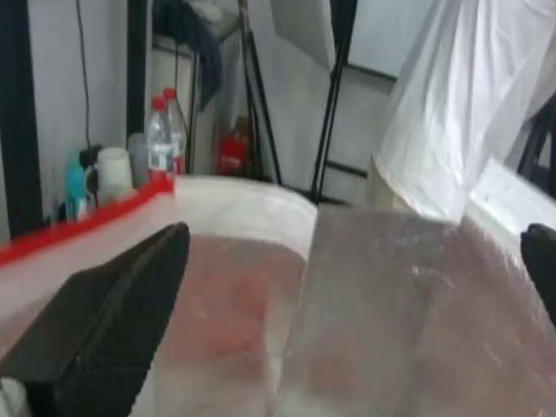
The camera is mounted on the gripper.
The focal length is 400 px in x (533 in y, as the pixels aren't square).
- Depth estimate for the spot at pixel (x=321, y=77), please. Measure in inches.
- 96.9 in
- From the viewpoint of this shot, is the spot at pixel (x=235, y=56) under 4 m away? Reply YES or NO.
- YES
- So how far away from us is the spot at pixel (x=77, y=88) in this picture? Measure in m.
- 1.000 m
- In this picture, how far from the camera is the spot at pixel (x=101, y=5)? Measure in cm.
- 103.6 cm
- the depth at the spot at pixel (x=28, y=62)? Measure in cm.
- 71.3 cm
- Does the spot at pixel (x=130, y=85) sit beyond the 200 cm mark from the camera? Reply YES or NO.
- NO
